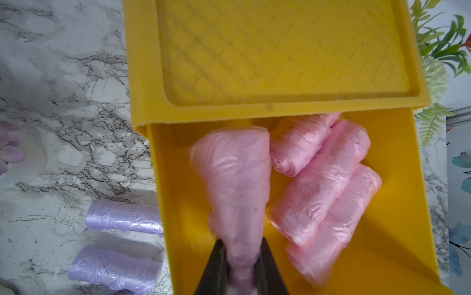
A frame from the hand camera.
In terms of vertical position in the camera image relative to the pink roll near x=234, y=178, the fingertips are further down.
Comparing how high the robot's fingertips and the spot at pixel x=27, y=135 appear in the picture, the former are lower.
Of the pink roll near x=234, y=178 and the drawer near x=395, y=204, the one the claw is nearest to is the pink roll.
